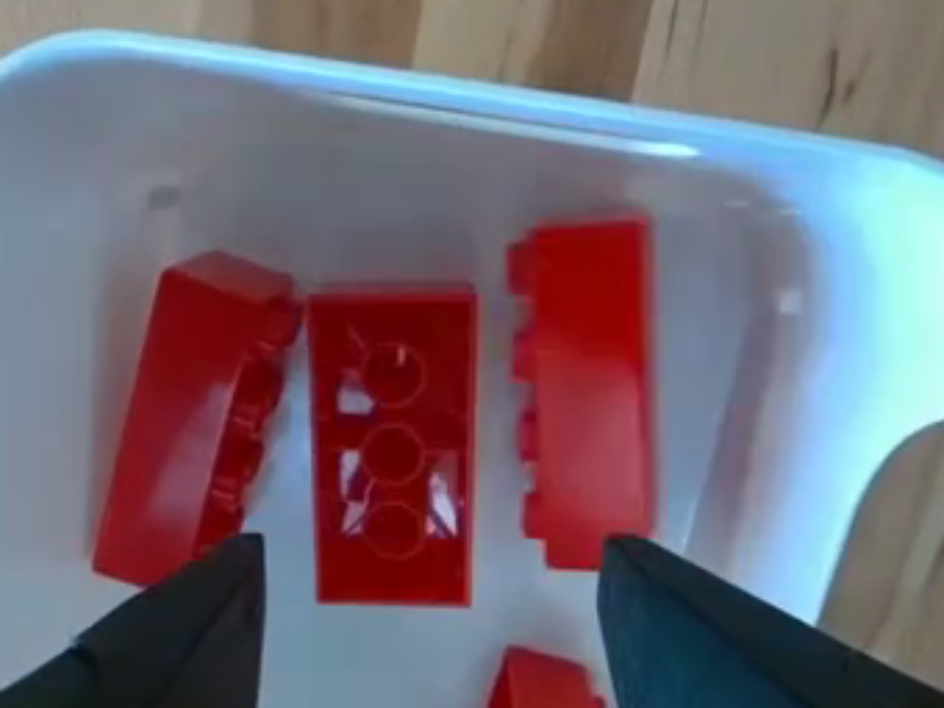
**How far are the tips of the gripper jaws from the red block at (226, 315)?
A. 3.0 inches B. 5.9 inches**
A

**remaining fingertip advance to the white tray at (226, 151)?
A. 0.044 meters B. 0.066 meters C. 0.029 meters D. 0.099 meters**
D

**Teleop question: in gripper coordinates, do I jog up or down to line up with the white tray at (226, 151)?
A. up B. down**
A

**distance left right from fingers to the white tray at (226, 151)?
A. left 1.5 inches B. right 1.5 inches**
A

